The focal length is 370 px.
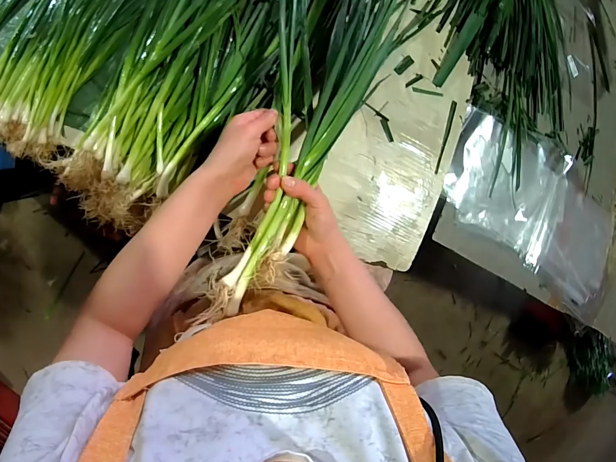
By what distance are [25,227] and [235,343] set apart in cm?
150.6

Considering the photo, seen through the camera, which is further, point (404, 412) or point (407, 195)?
point (407, 195)

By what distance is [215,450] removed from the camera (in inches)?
8.09

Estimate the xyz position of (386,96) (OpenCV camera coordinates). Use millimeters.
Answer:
(148, -228, 607)

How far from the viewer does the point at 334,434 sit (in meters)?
0.230

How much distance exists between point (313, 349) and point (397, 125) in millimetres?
461

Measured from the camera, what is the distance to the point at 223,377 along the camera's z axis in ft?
0.818

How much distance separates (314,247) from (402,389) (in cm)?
22.0

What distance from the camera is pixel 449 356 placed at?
1.579 m

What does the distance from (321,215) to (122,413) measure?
0.297m

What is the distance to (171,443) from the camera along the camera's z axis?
19.9 cm

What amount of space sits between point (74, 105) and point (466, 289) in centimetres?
165.5

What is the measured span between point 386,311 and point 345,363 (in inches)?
7.26

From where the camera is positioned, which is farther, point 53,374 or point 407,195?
point 407,195

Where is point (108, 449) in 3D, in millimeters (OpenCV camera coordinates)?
(-117, 148, 183)

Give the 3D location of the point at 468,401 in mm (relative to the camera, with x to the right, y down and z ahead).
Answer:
(166, 161, 308)

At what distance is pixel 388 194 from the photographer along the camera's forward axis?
0.625 metres

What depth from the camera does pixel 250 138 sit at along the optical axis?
39.1cm

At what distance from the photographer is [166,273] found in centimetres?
36.6

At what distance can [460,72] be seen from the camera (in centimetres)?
61.6
